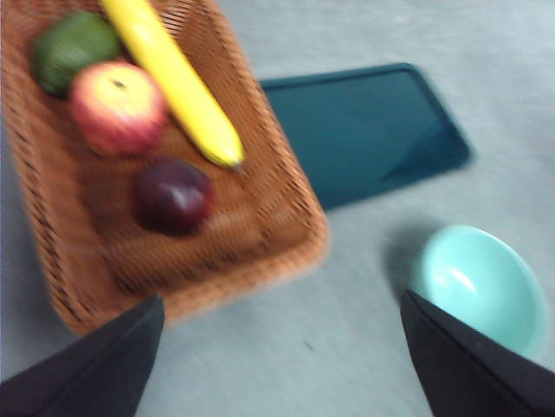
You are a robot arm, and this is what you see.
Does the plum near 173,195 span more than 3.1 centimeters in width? Yes
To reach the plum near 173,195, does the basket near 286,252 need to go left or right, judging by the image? Left
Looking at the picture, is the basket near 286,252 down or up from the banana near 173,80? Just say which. Down
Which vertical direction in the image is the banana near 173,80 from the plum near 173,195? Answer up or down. Up
